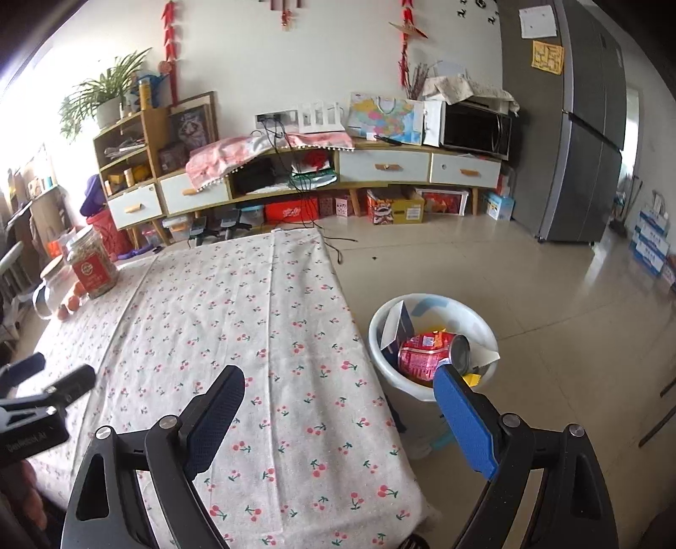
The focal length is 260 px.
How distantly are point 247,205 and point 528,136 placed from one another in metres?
1.667

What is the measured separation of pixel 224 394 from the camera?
0.289 feet

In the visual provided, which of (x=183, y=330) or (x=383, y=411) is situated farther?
(x=183, y=330)

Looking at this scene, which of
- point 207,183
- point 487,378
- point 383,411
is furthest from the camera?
point 207,183

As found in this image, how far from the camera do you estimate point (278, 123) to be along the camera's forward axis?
109.0cm

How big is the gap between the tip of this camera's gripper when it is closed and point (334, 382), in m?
0.163

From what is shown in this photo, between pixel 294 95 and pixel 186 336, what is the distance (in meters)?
1.360

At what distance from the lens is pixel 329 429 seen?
0.234 m

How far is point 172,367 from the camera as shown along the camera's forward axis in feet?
0.942

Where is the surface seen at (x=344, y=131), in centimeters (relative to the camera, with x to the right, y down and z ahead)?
(2.6, -81.6, 109.7)

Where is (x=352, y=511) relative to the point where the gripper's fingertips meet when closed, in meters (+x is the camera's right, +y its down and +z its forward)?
(0.010, 0.147, 0.038)

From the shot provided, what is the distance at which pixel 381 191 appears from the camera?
50.57 inches

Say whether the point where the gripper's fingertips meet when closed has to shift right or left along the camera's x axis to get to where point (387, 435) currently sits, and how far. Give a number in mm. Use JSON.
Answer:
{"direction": "right", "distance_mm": 46}

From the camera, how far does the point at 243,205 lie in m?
1.234

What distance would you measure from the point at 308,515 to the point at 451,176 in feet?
4.879

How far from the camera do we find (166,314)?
14.40 inches

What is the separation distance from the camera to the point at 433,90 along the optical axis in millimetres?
947

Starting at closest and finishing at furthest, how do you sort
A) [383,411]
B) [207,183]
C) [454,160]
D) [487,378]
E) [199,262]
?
[383,411]
[487,378]
[199,262]
[207,183]
[454,160]

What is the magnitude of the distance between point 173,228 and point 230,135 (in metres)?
0.608

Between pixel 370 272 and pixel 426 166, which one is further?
pixel 426 166

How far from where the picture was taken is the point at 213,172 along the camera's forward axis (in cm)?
102.4

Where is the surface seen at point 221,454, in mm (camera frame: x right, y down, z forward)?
(-118, 156, 206)

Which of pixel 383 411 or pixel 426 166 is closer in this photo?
pixel 383 411

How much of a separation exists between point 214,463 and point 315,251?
1.313 feet

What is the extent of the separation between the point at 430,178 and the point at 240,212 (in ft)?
3.278

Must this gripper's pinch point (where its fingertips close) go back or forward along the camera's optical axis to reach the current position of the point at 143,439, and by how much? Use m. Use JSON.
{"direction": "back", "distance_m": 0.072}

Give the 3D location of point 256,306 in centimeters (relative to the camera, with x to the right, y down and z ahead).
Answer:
(-12.4, 1.3, 37.3)
